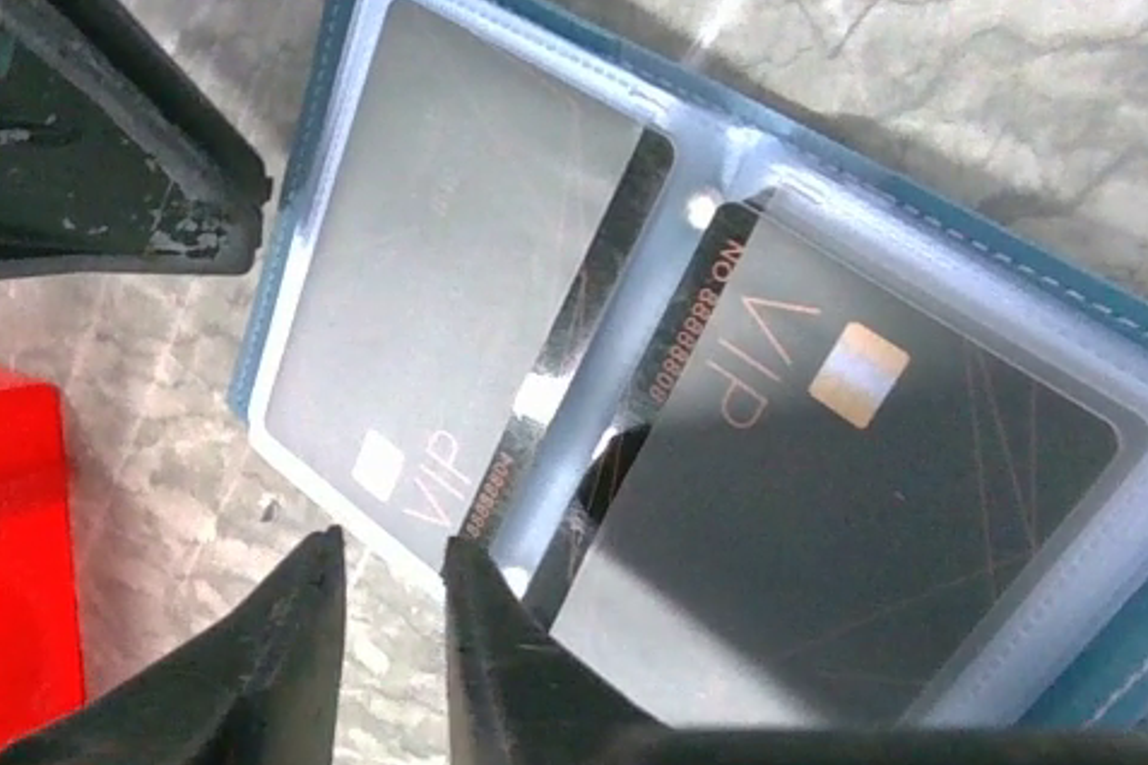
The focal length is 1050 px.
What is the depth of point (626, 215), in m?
0.146
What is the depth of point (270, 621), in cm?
10.6
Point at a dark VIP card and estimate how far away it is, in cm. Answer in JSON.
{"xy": [848, 467], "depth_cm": 12.9}
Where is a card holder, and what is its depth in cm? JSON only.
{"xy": [499, 311], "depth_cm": 16.3}
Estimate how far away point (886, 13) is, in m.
0.129
